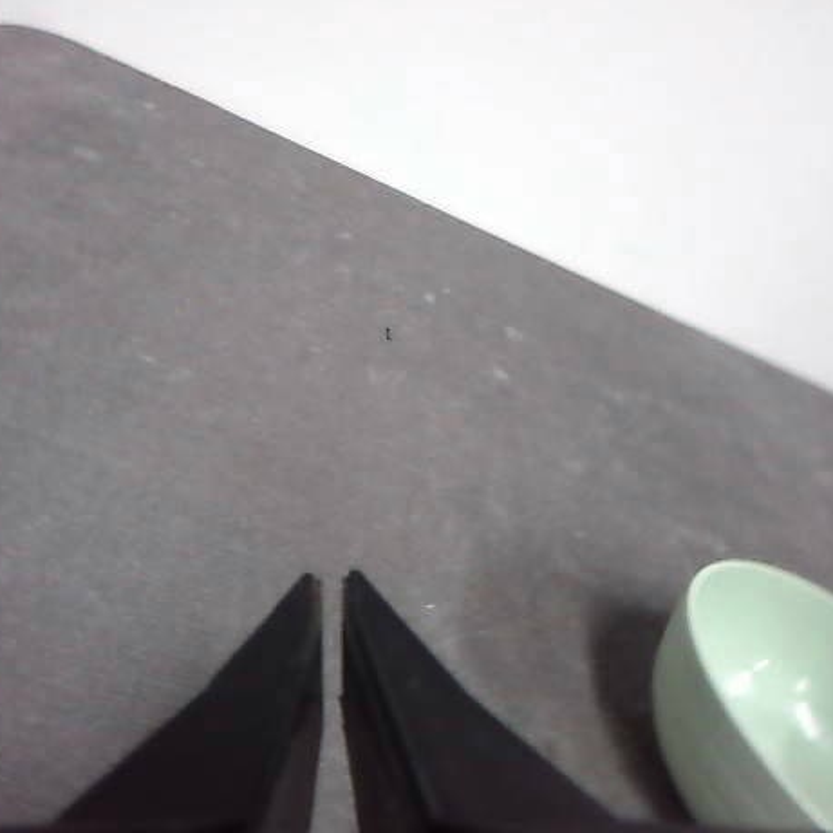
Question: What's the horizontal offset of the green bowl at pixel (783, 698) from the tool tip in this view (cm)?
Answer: 18.0 to the right

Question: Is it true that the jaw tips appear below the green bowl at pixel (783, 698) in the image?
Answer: no

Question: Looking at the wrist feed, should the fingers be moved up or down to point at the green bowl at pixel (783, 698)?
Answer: down

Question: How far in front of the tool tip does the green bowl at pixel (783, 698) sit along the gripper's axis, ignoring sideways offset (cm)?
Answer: 16.4

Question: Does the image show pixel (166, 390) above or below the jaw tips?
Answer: above

